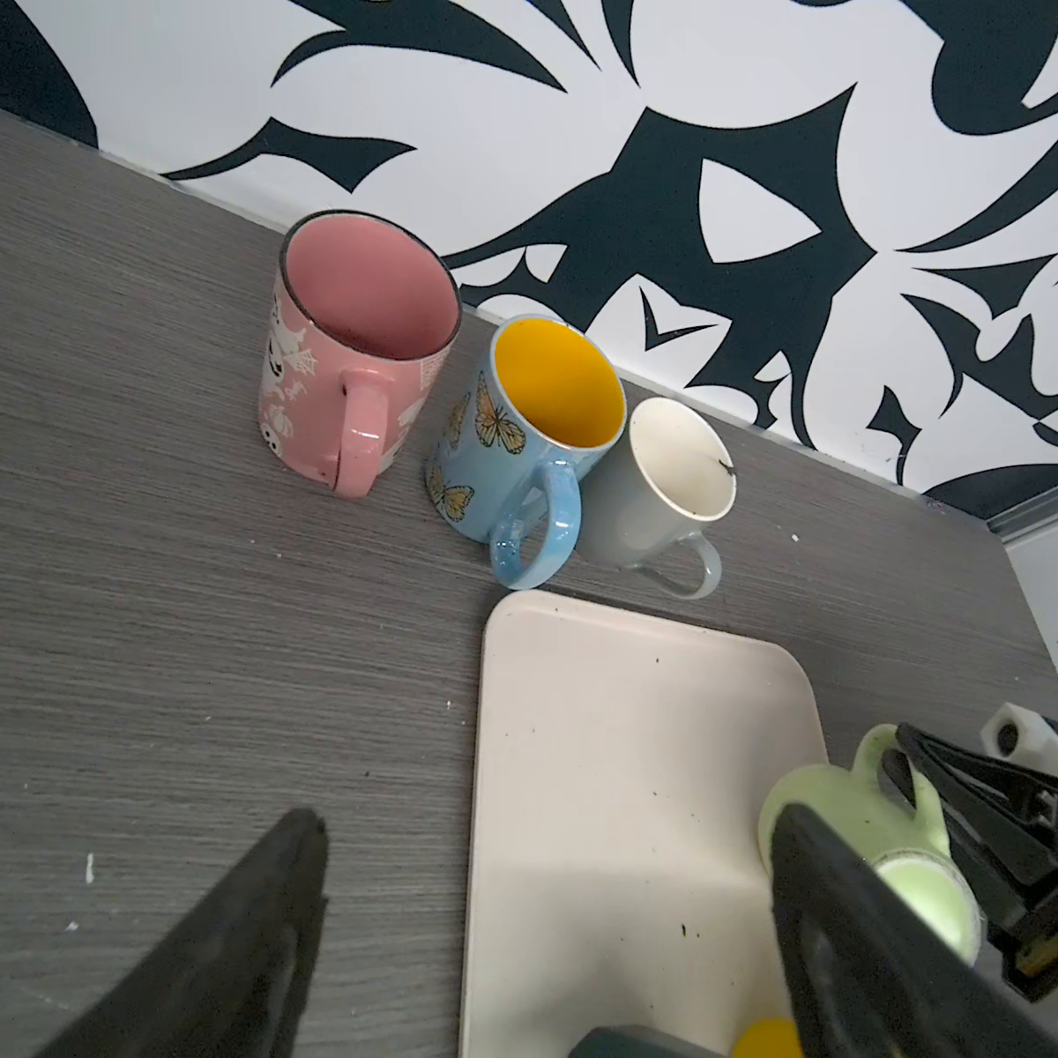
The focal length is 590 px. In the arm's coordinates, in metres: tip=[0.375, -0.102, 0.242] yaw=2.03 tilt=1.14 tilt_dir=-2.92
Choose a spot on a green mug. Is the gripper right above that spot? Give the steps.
Green mug: pixel (857, 808)
Going straight down, the gripper lands at: (301, 911)
Gap right in the image: about 0.258 m
Gap up in the image: about 0.045 m
Image right, in the arm's axes = (cos(yaw), sin(yaw)) = (cos(2.03), sin(2.03)) = (-0.443, 0.896)
Image up, in the arm's axes = (-sin(yaw), cos(yaw)) = (-0.896, -0.443)
Move = gap right * image right + gap up * image up = 0.258 * (-0.443, 0.896) + 0.045 * (-0.896, -0.443) = (-0.155, 0.211) m
Target = tip + move = (0.375, -0.102) + (-0.155, 0.211) = (0.220, 0.109) m
Distance to move = sqrt((-0.155)^2 + 0.211^2) = 0.262 m
Lined up (within 0.02 m)? 0.262 >= 0.02, so no
